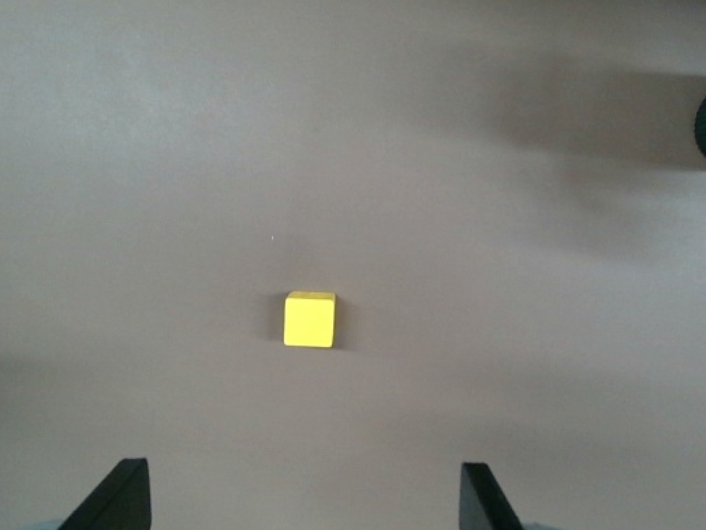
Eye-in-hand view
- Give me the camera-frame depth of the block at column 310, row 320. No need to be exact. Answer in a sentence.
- The depth is 54 cm.
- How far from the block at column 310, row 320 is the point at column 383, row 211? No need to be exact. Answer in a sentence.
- The distance is about 14 cm.
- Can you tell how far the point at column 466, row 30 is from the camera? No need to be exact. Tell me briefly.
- Depth: 56 cm.
